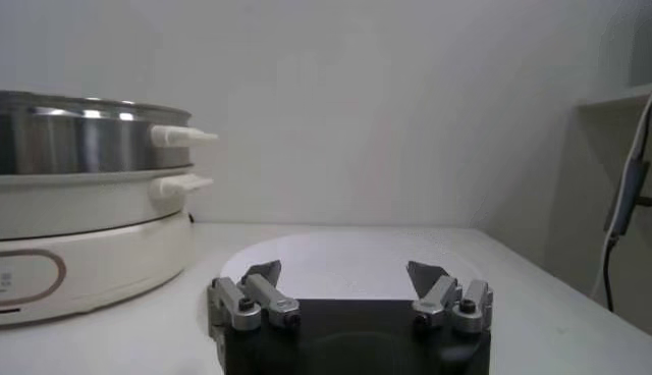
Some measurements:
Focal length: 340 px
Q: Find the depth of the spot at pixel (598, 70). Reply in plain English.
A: It's about 71.4 centimetres away.
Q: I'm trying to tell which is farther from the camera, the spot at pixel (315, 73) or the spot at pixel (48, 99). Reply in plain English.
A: The farther one is the spot at pixel (315, 73).
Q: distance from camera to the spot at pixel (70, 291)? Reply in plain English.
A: 32.6 centimetres from the camera.
